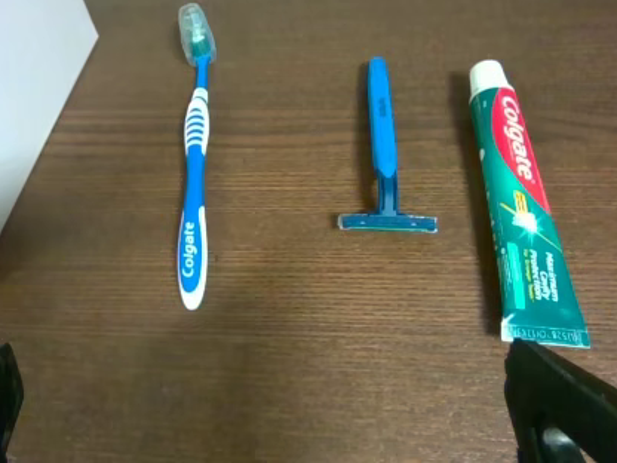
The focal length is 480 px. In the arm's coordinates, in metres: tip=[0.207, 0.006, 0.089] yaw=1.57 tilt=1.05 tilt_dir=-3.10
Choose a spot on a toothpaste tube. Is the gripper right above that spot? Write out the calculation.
Toothpaste tube: pixel (522, 211)
Where the gripper would land: (273, 447)
Offset right in the picture ≈ 0.110 m
Offset up in the picture ≈ 0.086 m
Picture right, in the arm's axes = (cos(yaw), sin(yaw)) = (cos(1.57), sin(1.57)) = (0.001, 1.000)
Picture up, in the arm's axes = (-sin(yaw), cos(yaw)) = (-1.000, 0.001)
Move = offset right × picture right + offset up × picture up = 0.110 × (0.001, 1.000) + 0.086 × (-1.000, 0.001) = (-0.086, 0.110) m
Goal = tip + move = (0.207, 0.006) + (-0.086, 0.110) = (0.121, 0.116) m
Length of the move = √((-0.086)² + 0.110²) = 0.140 m
Lined up (within 0.02 m)? 0.140 ≥ 0.02, so no
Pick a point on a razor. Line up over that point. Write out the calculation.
Razor: pixel (383, 152)
Where the gripper would land: (273, 447)
Offset right in the picture ≈ 0.056 m
Offset up in the picture ≈ 0.123 m
Picture right, in the arm's axes = (cos(yaw), sin(yaw)) = (cos(1.57), sin(1.57)) = (0.001, 1.000)
Picture up, in the arm's axes = (-sin(yaw), cos(yaw)) = (-1.000, 0.001)
Move = offset right × picture right + offset up × picture up = 0.056 × (0.001, 1.000) + 0.123 × (-1.000, 0.001) = (-0.123, 0.056) m
Goal = tip + move = (0.207, 0.006) + (-0.123, 0.056) = (0.084, 0.062) m
Length of the move = √((-0.123)² + 0.056²) = 0.135 m
Lined up to begin with (within 0.02 m)? 0.135 ≥ 0.02, so no
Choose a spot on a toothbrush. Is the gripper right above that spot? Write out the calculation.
Toothbrush: pixel (196, 152)
Where the gripper would land: (273, 447)
Offset right in the picture ≈ -0.035 m
Offset up in the picture ≈ 0.133 m
Picture right, in the arm's axes = (cos(yaw), sin(yaw)) = (cos(1.57), sin(1.57)) = (0.001, 1.000)
Picture up, in the arm's axes = (-sin(yaw), cos(yaw)) = (-1.000, 0.001)
Move = offset right × picture right + offset up × picture up = -0.035 × (0.001, 1.000) + 0.133 × (-1.000, 0.001) = (-0.133, -0.035) m
Goal = tip + move = (0.207, 0.006) + (-0.133, -0.035) = (0.074, -0.029) m
Length of the move = √((-0.133)² + (-0.035)²) = 0.138 m
Lined up (within 0.02 m)? 0.138 ≥ 0.02, so no
